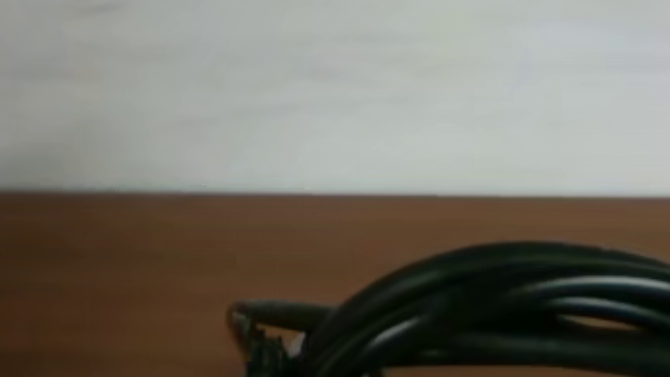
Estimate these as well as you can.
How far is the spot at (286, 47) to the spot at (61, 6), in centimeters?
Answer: 15.3 cm
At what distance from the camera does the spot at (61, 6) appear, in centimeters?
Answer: 41.1 cm
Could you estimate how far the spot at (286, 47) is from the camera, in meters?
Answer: 0.430 m
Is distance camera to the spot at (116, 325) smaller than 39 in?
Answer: Yes
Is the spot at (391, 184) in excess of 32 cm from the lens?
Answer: Yes
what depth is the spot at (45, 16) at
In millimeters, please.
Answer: 417 mm
